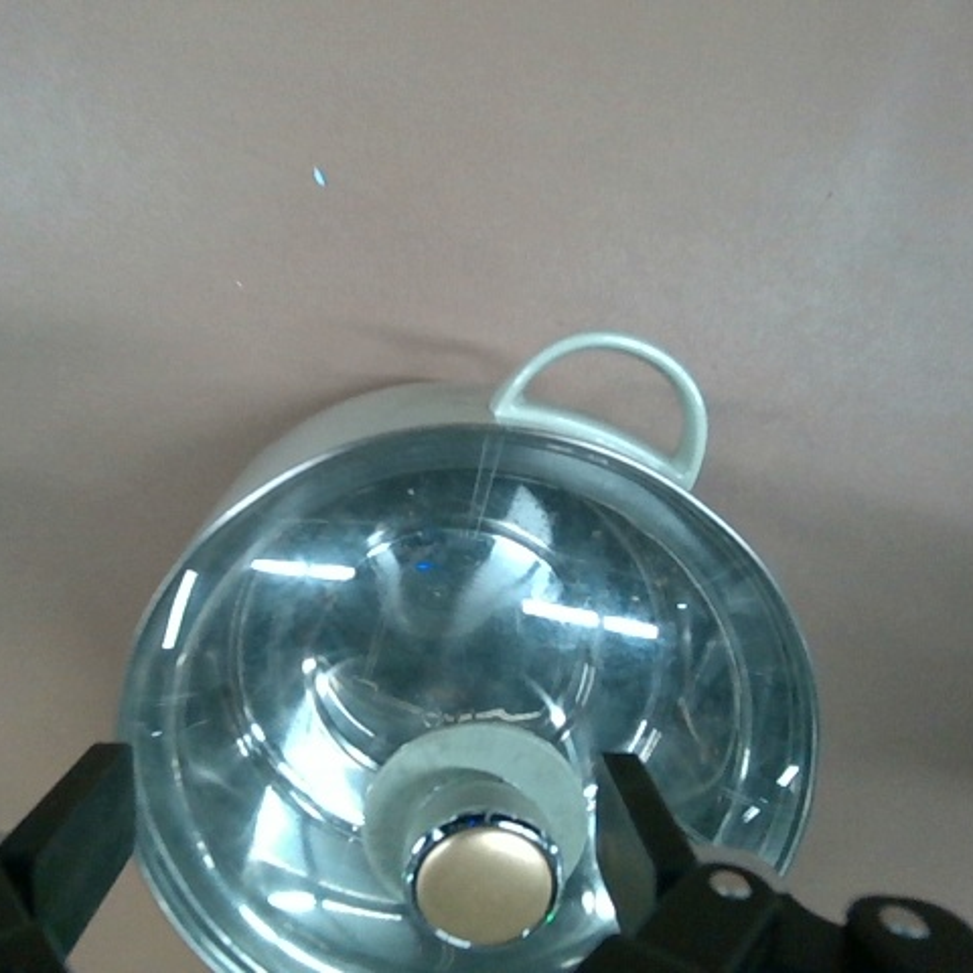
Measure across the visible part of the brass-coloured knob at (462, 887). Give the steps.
Actual size ~ 3.8 cm
Endpoints: (413, 896), (553, 873)
Apparent size = sqrt((553 - 413)**2 + (896 - 873)**2) = 142 px
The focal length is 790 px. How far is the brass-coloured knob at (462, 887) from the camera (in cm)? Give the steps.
Distance from the camera = focal length * actual size / apparent size = 790 * 3.8 / 142 = 21.1 cm
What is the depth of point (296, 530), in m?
0.28
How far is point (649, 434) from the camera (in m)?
0.38
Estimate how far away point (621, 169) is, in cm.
35.4
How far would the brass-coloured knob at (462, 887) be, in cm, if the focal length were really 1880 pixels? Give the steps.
Distance from the camera = focal length * actual size / apparent size = 1880 * 3.8 / 142 = 50.3 cm
